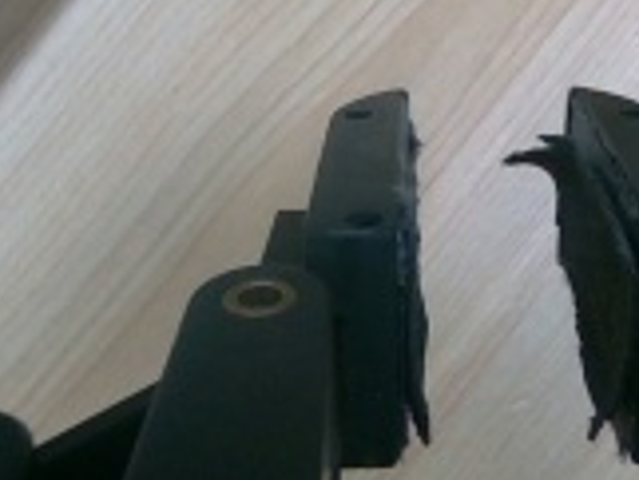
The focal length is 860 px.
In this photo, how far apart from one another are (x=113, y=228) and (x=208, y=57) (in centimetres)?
3.2

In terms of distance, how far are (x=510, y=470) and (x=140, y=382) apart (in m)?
0.07

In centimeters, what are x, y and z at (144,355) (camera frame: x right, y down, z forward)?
(-2.8, 1.9, 14.8)

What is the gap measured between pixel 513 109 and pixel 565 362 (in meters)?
0.05

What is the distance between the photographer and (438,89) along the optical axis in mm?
148

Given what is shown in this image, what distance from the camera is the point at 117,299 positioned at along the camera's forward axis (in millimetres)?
148

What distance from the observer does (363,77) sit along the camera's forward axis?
147mm

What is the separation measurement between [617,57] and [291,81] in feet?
0.19

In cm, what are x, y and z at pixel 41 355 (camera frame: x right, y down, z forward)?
(-4.4, 1.8, 14.8)

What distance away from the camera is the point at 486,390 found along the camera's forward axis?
151 mm

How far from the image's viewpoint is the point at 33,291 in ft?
0.48

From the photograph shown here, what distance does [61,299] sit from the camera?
14.7 centimetres

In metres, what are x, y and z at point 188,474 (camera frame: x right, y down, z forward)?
(-0.008, 0.014, 0.055)

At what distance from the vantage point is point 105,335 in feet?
0.48

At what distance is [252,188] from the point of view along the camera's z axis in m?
0.15

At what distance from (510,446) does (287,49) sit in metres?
0.08

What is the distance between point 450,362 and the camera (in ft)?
0.49
